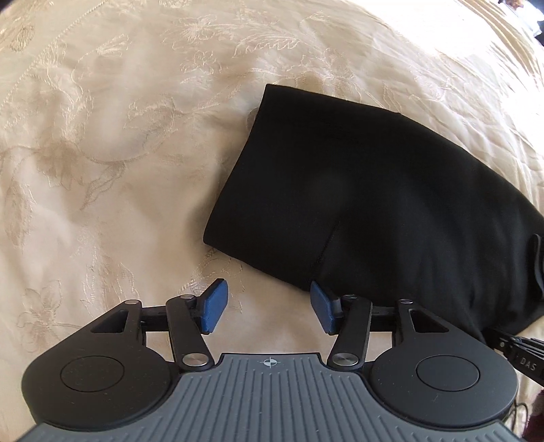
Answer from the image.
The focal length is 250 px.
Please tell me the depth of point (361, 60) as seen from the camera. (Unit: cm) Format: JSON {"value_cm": 21.6}
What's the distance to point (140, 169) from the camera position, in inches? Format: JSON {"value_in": 6.4}
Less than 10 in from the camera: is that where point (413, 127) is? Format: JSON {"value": true}
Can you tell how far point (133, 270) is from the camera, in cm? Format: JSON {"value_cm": 14.6}
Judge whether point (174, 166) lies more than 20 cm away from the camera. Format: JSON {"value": false}
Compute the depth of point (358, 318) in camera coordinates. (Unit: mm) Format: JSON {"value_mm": 80}
